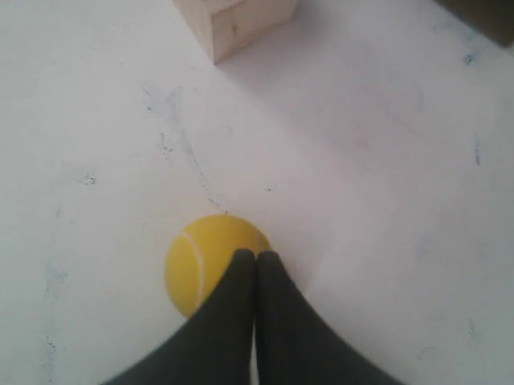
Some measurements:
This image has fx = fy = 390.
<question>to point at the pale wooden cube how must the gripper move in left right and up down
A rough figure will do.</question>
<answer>left by 1 cm and up by 7 cm</answer>
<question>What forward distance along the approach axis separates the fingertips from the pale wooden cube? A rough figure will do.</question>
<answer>13 cm</answer>
